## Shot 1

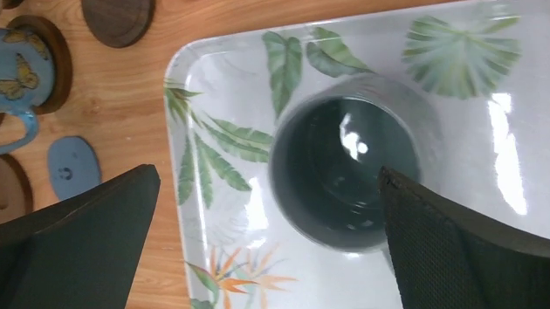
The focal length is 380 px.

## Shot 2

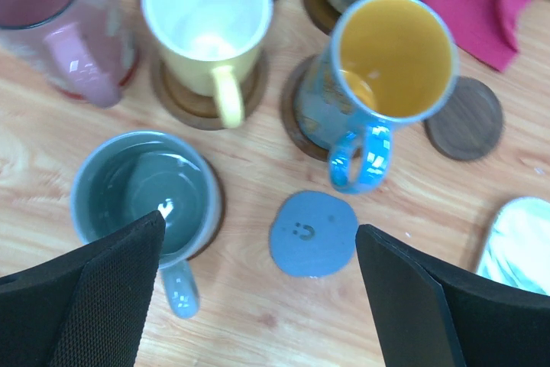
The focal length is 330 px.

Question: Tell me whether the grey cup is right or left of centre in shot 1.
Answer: right

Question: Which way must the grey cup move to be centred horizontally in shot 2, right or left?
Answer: right

